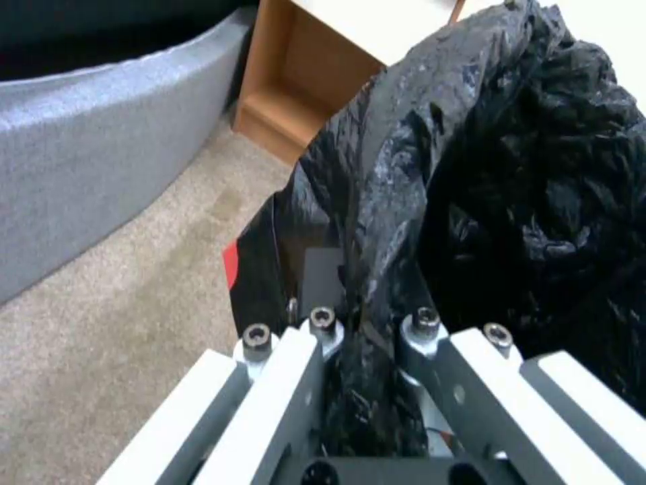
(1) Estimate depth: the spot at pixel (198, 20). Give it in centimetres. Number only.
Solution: 54.8
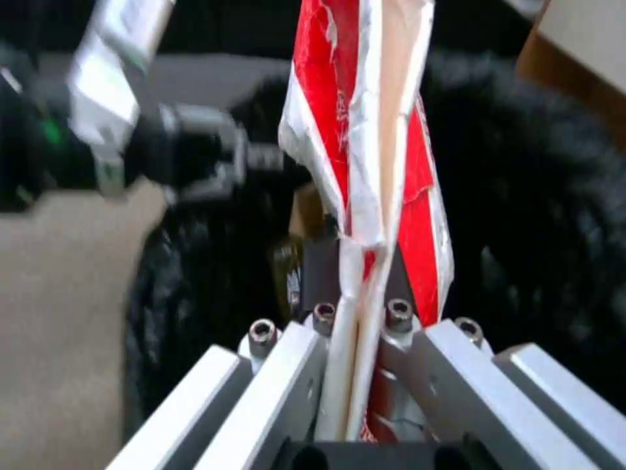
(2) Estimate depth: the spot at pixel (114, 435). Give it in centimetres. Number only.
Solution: 41.8
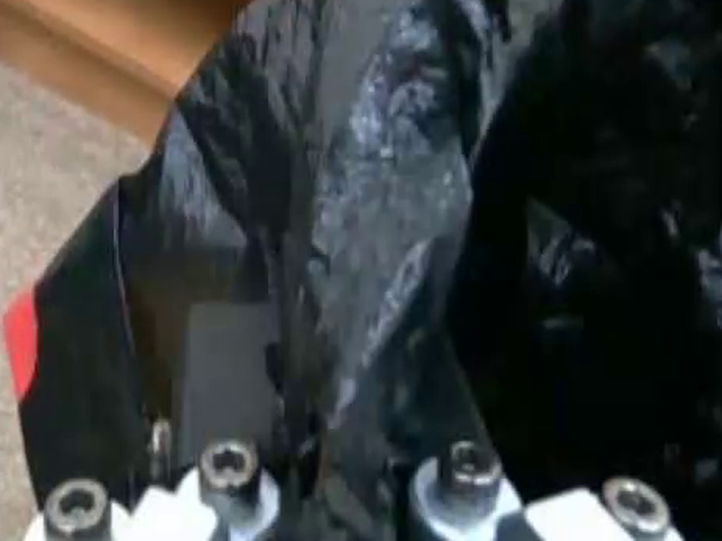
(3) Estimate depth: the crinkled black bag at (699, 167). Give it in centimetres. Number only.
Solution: 21.5
